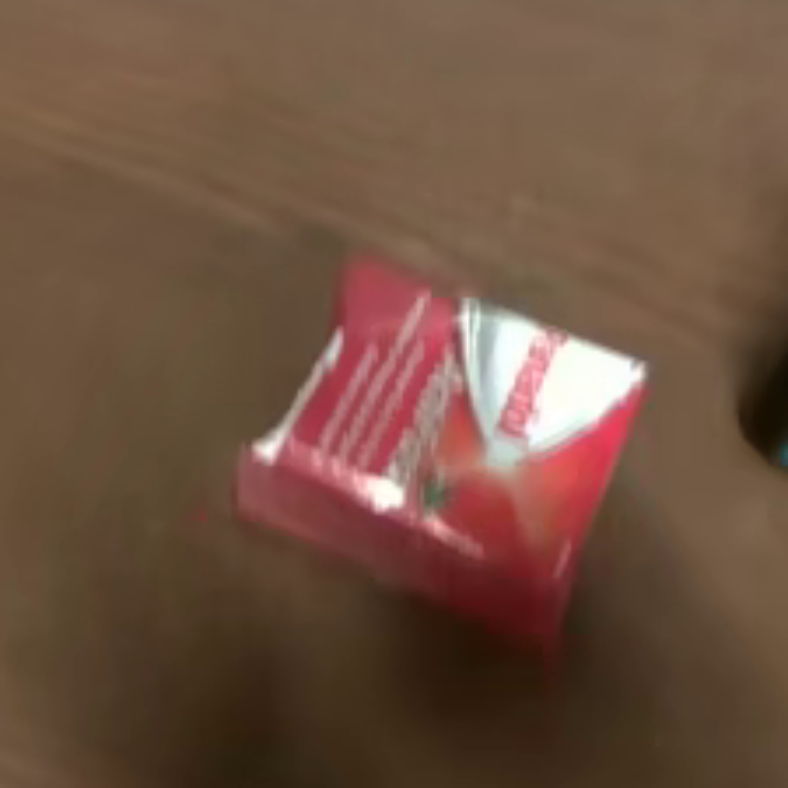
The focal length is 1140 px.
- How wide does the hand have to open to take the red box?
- My estimate is 0.076 m.
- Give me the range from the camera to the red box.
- 0.270 m, roughly.
